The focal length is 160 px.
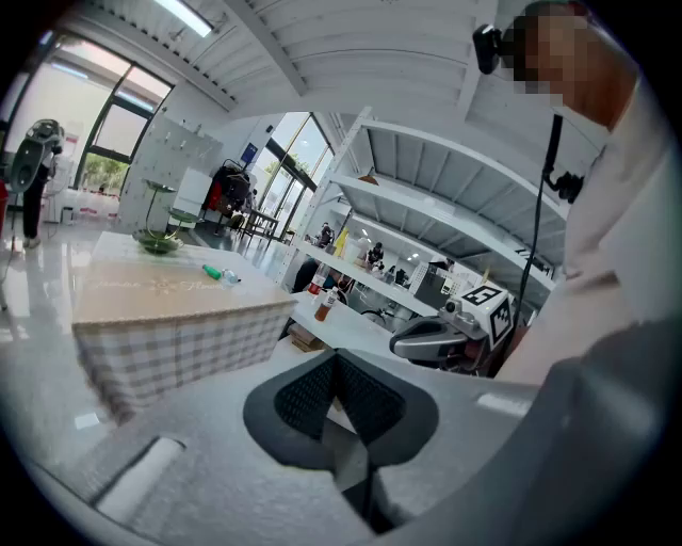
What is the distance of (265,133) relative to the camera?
299.8 cm

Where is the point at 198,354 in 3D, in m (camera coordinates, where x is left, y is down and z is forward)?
(0.467, 0.282, 0.407)

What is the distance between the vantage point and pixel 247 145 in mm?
2811

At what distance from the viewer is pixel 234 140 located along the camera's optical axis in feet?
8.214

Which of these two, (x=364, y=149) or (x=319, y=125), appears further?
(x=364, y=149)

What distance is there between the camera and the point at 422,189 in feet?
3.945

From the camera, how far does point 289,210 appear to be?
5.535 metres

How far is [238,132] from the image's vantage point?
96.80 inches

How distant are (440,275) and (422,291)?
0.130 m

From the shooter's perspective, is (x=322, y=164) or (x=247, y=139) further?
(x=322, y=164)

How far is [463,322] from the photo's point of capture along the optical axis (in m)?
0.193

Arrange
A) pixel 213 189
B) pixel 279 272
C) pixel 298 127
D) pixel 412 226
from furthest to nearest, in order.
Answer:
pixel 298 127 → pixel 213 189 → pixel 412 226 → pixel 279 272

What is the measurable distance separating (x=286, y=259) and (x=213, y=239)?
2689mm

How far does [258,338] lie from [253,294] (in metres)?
0.210

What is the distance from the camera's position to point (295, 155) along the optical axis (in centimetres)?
441.0

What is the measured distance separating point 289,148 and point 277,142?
48.0 centimetres

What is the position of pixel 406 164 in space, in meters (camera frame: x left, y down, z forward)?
(-0.511, -0.789, 1.023)
